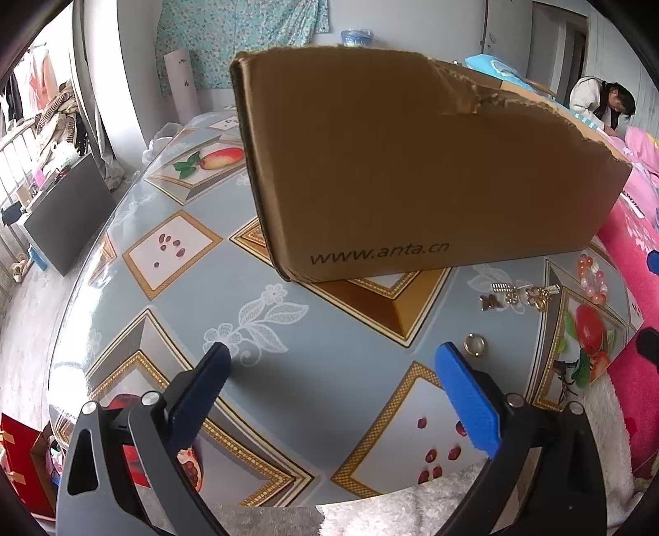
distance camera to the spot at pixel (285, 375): 0.11 meters.
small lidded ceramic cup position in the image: No small lidded ceramic cup in view.
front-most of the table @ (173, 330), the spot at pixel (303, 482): The spot at pixel (303, 482).
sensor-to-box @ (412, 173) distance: 0.09 meters.
